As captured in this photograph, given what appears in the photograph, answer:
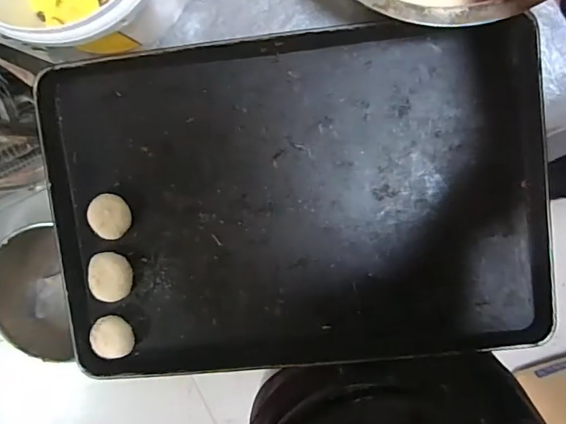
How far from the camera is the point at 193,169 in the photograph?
58.1cm

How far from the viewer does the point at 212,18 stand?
1.823 feet

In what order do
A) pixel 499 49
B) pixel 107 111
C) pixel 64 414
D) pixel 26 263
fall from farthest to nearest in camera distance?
pixel 64 414, pixel 26 263, pixel 107 111, pixel 499 49

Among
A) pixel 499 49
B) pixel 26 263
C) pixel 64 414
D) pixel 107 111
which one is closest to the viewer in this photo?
pixel 499 49

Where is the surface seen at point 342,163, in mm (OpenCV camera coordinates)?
(75, -61, 559)

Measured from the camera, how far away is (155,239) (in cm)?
59.0

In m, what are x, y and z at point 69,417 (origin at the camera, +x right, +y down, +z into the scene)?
(-0.754, 0.728, 1.597)

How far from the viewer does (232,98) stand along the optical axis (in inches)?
22.13

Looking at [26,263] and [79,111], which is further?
[26,263]

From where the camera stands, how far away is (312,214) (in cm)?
56.9

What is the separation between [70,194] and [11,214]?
0.922m

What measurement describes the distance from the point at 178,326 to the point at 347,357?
22.5cm

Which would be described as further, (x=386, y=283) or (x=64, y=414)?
(x=64, y=414)

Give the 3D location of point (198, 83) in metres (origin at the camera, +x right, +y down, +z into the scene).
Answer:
(-0.106, -0.162, 0.561)

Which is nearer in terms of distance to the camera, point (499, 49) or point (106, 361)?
point (499, 49)

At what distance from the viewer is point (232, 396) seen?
4.573ft

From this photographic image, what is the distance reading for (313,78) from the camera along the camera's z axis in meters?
0.546

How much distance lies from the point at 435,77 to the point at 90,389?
1.596 meters

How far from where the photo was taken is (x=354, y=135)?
552 mm

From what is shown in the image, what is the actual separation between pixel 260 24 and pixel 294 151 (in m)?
0.160

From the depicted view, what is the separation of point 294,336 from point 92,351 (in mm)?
262

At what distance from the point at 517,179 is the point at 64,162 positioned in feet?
1.866

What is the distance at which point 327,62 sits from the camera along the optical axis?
0.541 metres
